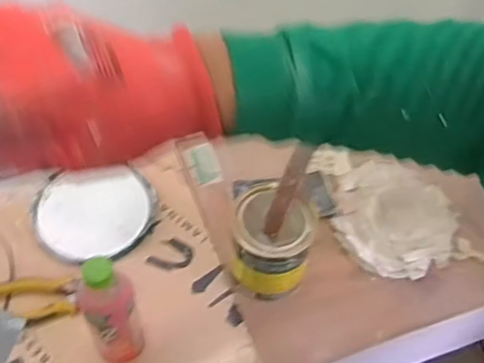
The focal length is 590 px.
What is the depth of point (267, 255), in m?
0.727
